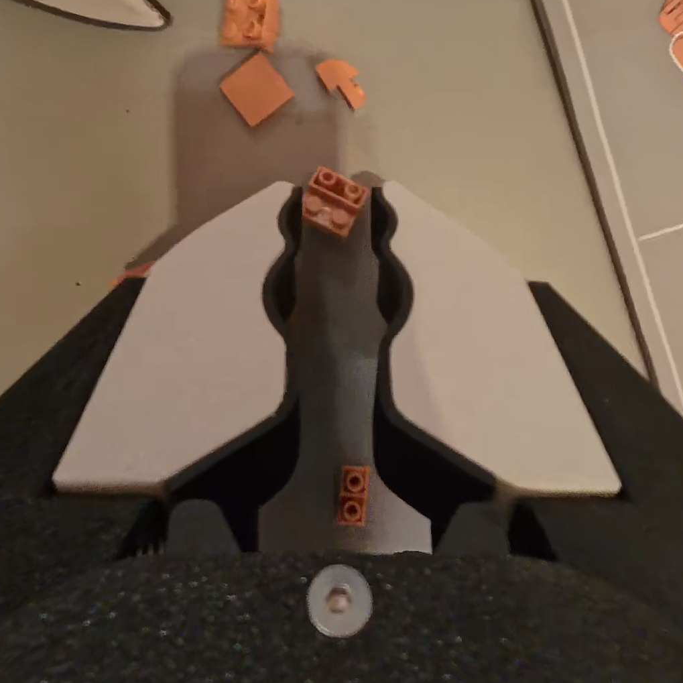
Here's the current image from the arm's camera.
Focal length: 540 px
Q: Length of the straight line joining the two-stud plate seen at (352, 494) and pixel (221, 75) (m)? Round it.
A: ~0.13 m.
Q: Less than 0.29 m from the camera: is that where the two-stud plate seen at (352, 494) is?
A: Yep.
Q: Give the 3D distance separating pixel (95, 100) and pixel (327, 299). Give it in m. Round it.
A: ~0.09 m.
